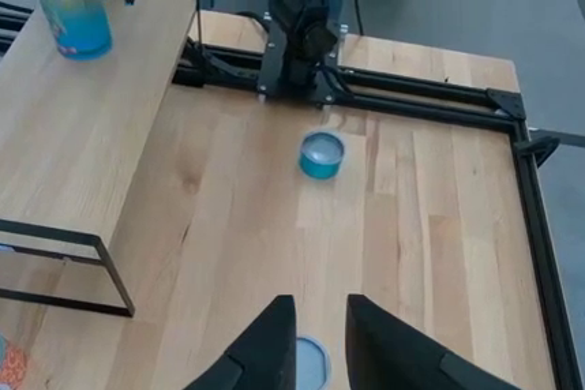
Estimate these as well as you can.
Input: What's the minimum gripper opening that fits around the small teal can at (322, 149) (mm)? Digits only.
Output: 62
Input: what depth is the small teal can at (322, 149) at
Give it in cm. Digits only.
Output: 64.5
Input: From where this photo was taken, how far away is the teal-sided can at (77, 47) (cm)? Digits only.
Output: 50.5
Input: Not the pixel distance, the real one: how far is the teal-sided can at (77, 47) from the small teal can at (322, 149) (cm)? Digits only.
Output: 34.4
